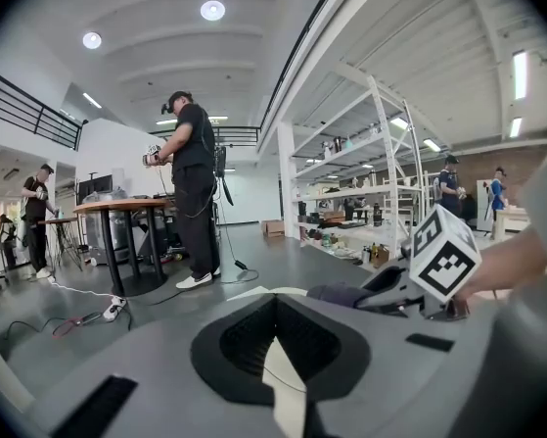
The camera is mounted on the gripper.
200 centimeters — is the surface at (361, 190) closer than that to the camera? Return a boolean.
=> true
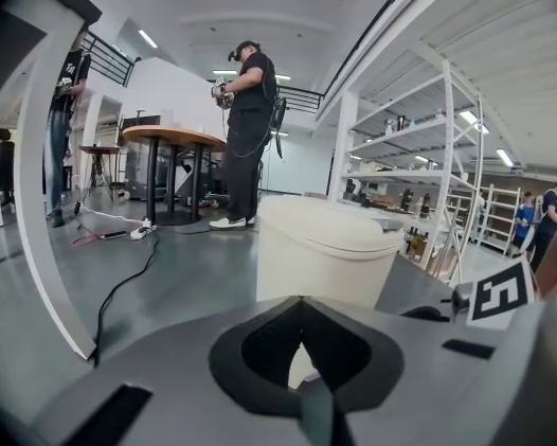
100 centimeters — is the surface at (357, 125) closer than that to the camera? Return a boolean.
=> false
